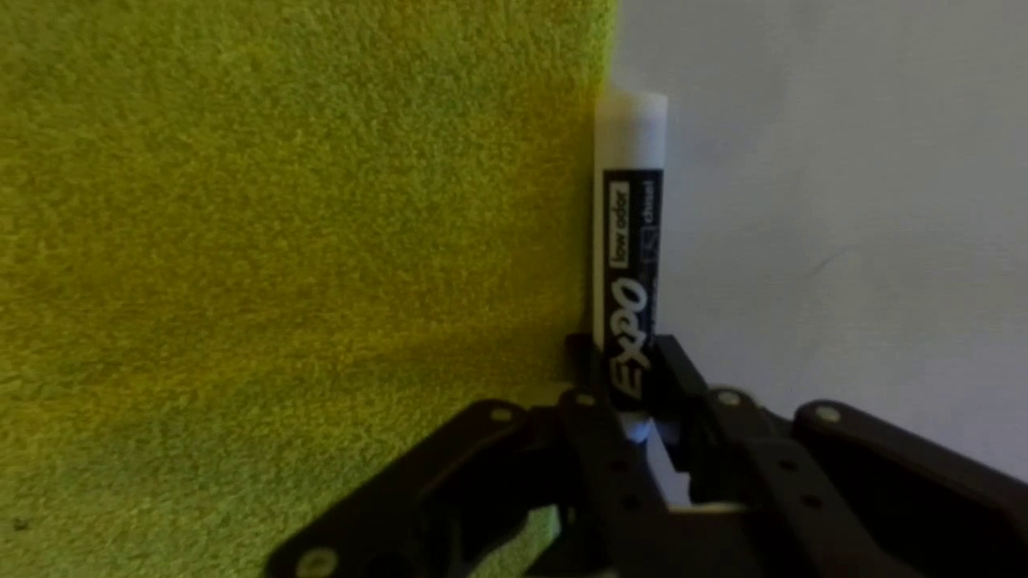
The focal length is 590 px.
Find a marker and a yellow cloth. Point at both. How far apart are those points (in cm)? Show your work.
Marker: at (630, 137), depth ~ 14.0 cm
Yellow cloth: at (294, 167), depth ~ 15.5 cm
Difference in the image plane ~ 8.6 cm
Depth difference = 15.5 - 14.0 = 1.5 cm
Total distance = sqrt(difference in the image plane**2 + depth difference**2) = sqrt(8.6**2 + 1.5**2) = 8.7 cm
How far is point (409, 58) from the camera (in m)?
0.15
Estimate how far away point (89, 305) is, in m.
0.16
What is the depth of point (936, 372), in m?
0.18
